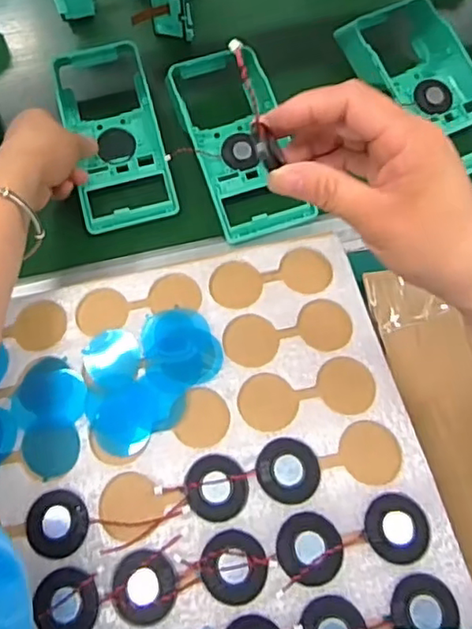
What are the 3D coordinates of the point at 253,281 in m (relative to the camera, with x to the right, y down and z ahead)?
(0.011, -0.023, 0.399)

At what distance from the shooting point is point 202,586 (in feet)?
1.098

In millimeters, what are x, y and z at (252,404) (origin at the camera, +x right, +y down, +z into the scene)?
(9, 52, 369)

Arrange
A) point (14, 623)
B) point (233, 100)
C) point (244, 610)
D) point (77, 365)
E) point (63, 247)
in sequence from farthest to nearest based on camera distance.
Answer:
point (233, 100) → point (63, 247) → point (77, 365) → point (244, 610) → point (14, 623)

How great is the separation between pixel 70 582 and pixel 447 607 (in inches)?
7.75

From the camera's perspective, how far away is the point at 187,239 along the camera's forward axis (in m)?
0.503

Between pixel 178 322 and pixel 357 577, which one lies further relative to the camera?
pixel 178 322

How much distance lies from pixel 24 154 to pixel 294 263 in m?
0.195

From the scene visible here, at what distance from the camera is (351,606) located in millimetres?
333

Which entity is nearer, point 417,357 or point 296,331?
point 296,331

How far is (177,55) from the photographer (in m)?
0.604

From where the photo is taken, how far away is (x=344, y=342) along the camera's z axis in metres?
0.386

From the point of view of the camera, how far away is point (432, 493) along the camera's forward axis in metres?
0.355

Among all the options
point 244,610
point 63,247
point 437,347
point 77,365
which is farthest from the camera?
point 63,247

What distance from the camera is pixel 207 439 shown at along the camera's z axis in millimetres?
361

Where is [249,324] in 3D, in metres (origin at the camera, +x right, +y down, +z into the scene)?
(0.008, 0.005, 0.387)

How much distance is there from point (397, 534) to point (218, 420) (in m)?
0.113

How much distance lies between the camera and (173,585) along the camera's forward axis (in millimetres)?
335

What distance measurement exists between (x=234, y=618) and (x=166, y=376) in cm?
13.0

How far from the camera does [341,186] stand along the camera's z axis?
0.921 feet

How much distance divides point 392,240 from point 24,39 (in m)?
0.537

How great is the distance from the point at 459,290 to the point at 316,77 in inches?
15.40

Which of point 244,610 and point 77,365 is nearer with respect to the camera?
point 244,610
